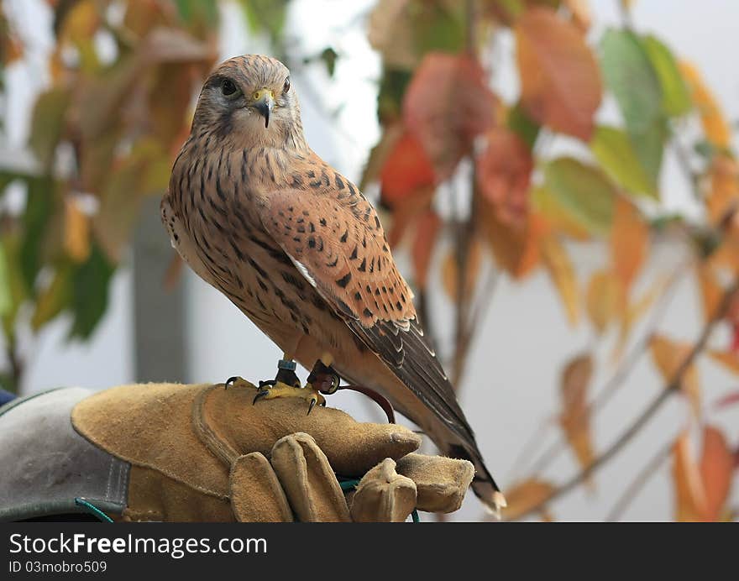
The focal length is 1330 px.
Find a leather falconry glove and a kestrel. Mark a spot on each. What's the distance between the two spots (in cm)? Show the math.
Leather falconry glove: pixel (263, 459), depth ≈ 75.3 cm
Kestrel: pixel (306, 253), depth ≈ 79.8 cm
Offset in the image plane ≈ 12.0 cm
Depth offset = 79.8 - 75.3 = 4.5 cm
Distance = √(offset in the image plane² + depth offset²) = √(12.0² + 4.5²) = 12.8 cm
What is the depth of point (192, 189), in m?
0.80
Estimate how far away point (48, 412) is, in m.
0.85
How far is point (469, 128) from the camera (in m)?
1.05
